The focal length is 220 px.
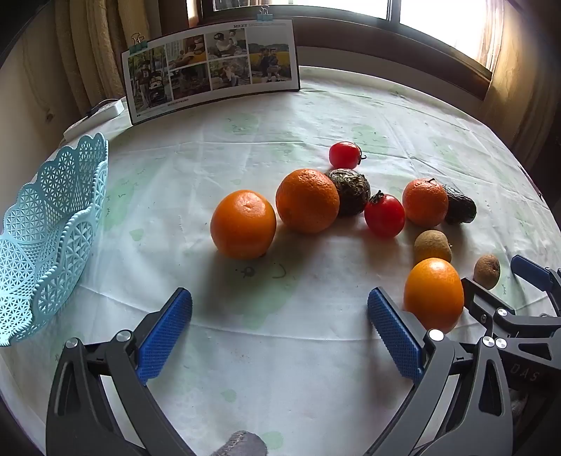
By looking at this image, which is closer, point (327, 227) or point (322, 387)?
point (322, 387)

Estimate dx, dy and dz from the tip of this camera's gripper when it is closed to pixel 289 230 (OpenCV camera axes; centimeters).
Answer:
(0.7, -3.5, 0.9)

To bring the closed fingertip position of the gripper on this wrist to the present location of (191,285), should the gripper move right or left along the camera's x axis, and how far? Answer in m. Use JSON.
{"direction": "left", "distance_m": 0.051}

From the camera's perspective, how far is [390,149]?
0.205 meters

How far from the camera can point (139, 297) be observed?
111mm

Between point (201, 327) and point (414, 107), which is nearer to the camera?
point (201, 327)

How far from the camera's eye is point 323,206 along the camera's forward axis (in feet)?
0.390

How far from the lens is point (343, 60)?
1.698ft

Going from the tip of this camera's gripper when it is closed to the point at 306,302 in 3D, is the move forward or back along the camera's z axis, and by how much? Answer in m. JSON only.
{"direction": "back", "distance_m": 0.018}

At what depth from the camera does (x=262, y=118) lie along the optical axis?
0.789 ft

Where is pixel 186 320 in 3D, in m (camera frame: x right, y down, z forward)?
(-0.049, 0.048, 0.101)

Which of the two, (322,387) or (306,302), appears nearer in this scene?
(322,387)

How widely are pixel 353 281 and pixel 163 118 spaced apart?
0.342 metres

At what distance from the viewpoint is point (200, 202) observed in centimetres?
15.6

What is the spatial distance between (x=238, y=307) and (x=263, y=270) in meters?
0.026

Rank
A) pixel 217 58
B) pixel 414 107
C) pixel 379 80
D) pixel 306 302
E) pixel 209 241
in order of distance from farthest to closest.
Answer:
pixel 379 80 > pixel 414 107 > pixel 217 58 > pixel 209 241 > pixel 306 302

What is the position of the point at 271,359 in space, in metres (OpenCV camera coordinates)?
(-0.003, 0.065, 0.094)

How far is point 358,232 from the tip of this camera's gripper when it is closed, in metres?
0.064

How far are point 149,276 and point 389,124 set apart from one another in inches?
12.65

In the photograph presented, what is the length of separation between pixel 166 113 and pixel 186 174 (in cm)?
19.8

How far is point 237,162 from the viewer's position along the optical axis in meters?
0.185

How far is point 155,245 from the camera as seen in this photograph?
0.439 feet

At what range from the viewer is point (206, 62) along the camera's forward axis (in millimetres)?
250

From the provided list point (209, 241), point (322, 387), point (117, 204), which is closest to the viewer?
point (322, 387)

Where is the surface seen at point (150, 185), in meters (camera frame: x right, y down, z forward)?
(-0.118, -0.041, 0.171)

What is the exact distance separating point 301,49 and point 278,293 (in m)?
0.734
